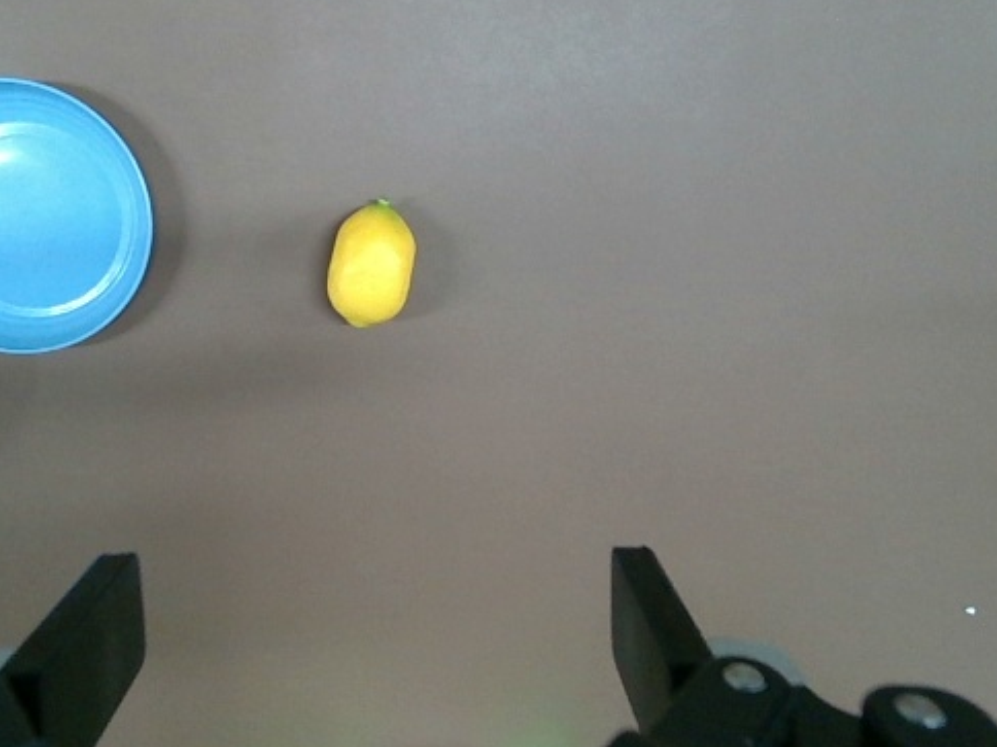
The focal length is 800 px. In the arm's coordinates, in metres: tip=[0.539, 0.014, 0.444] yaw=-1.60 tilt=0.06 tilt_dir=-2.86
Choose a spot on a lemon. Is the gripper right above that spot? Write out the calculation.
Lemon: at (371, 264)
Spot straight below the gripper: (398, 263)
Offset right in the picture ≈ -0.017 m
Offset up in the picture ≈ 0.000 m
Picture right, in the arm's axes = (cos(yaw), sin(yaw)) = (cos(-1.60), sin(-1.60)) = (-0.029, -1.000)
Picture up, in the arm's axes = (-sin(yaw), cos(yaw)) = (1.000, -0.029)
Move = offset right * picture right + offset up * picture up = -0.017 * (-0.029, -1.000) + 0.000 * (1.000, -0.029) = (0.000, 0.017) m
New position = tip + move = (0.539, 0.014) + (0.000, 0.017) = (0.539, 0.031) m
Distance to move = sqrt(0.000^2 + 0.017^2) = 0.017 m
Lined up (within 0.02 m)? 0.017 < 0.02, so yes
